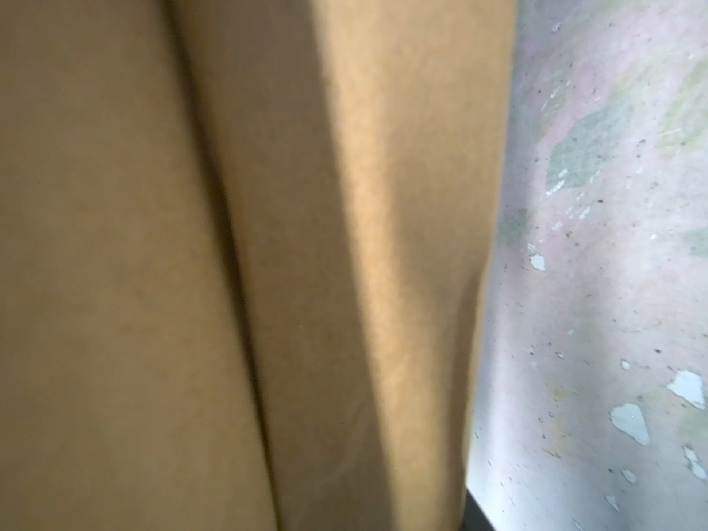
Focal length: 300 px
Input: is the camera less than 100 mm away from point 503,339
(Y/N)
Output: N.
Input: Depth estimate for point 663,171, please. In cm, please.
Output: 14.3 cm.
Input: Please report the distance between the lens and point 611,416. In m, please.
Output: 0.168 m.
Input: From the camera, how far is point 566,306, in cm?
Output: 18.8 cm.
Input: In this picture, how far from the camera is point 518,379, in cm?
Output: 22.3 cm.
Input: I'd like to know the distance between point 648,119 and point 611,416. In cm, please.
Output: 15.3 cm.
